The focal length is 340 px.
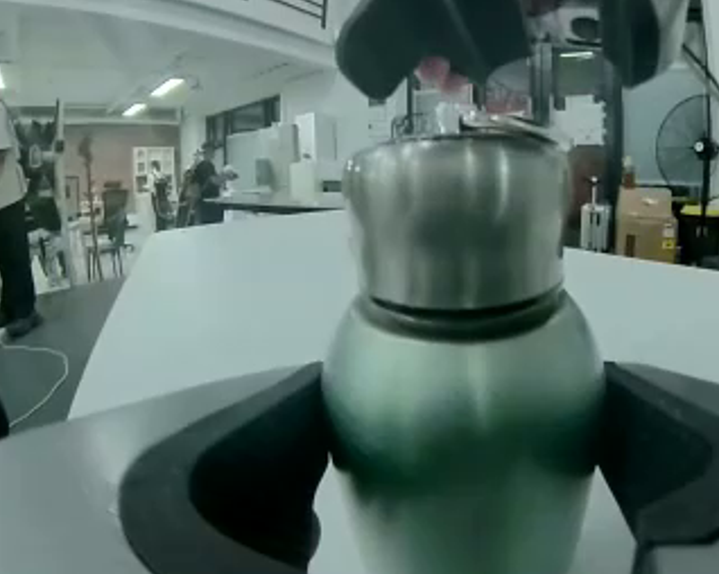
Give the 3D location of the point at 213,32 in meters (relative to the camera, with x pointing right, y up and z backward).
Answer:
(-1.643, 2.429, -2.895)

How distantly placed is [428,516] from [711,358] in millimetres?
230

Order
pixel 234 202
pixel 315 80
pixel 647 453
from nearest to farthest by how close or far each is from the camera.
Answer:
pixel 647 453 → pixel 234 202 → pixel 315 80

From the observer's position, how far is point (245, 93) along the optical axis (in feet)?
14.617

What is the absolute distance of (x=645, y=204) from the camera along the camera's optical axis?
6.729ft

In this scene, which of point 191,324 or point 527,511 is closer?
point 527,511

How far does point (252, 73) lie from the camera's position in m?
4.008

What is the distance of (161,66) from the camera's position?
11.206 feet

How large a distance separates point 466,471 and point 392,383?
2.6 centimetres

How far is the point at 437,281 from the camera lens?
0.069 m

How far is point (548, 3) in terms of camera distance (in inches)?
3.68

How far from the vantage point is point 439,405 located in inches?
2.81

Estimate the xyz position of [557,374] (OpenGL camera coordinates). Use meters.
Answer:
(0.043, -0.021, -0.069)

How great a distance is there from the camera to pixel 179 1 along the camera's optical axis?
2528mm

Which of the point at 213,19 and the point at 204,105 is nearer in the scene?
the point at 213,19

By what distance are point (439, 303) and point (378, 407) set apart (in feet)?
0.091

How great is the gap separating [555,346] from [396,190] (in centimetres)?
5.0

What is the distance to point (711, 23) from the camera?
1.143 metres

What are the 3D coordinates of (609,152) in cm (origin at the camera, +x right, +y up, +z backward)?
(233.8, 122.2, -247.2)

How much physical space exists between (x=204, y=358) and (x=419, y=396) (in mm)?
243

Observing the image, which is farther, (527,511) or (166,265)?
(166,265)

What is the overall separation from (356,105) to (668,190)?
12.046 ft

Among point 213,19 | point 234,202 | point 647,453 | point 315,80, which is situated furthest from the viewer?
point 315,80
